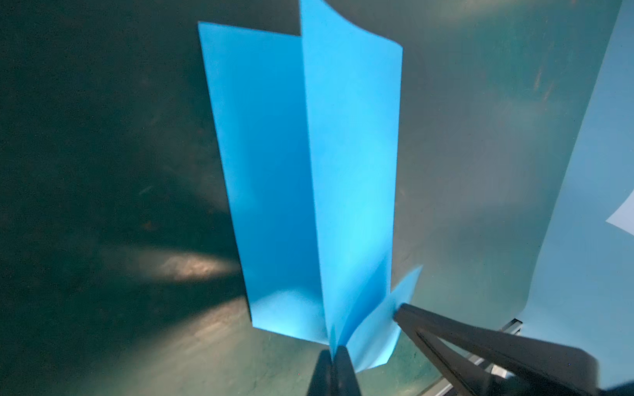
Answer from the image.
Please compute the straight-line distance between the point at (440,287) and the point at (597,83). Report lengths in mm.
Answer: about 557 mm
Please tell me the depth of the point at (597,83) as seen from the camera. Report lengths in mm.
Answer: about 465 mm
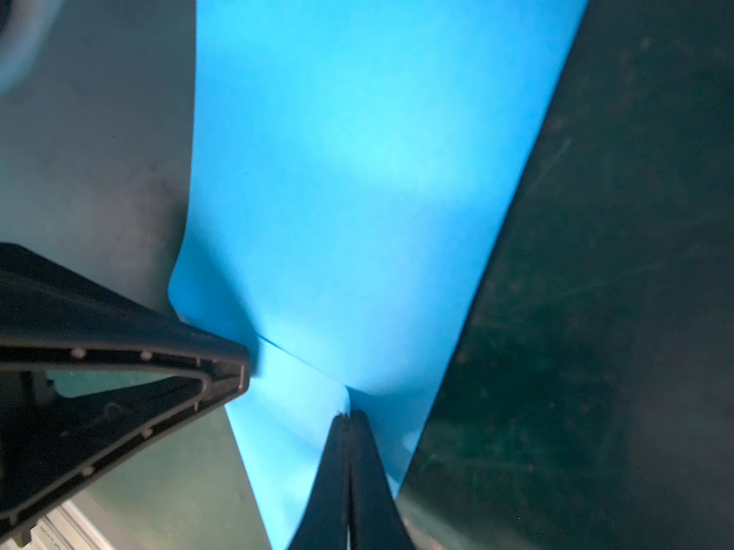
Please compute the straight-line distance between the point at (501,522) and the point at (510,154). Report lengths in mm.
Answer: about 89 mm
Please tell me the depth of the point at (537,193) as seen from the camera. Report lengths in mm.
Answer: about 69 mm
